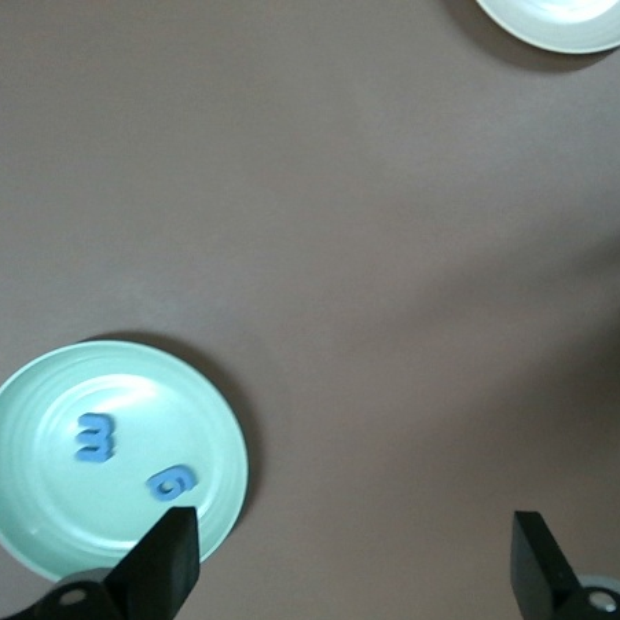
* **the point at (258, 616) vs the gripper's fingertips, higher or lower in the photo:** Lower
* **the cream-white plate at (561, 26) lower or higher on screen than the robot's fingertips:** Higher
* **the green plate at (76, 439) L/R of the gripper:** Left
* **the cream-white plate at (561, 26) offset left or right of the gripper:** Right 14 cm
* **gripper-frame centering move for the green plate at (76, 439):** Left 24 cm, then down 4 cm
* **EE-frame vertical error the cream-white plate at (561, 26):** Up 28 cm
